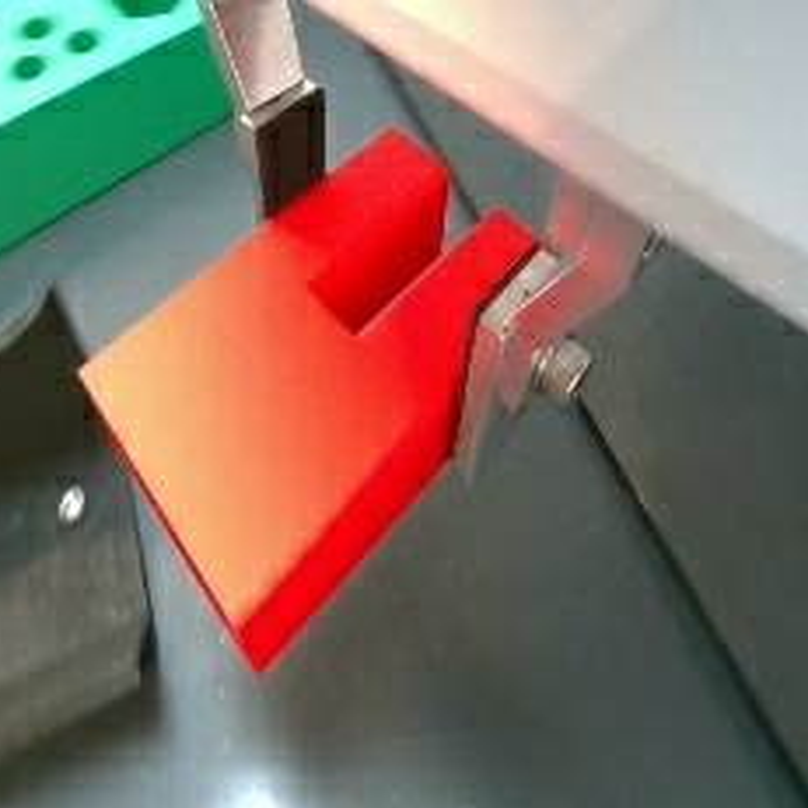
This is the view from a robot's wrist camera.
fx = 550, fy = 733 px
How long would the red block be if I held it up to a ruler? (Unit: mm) around 107 millimeters
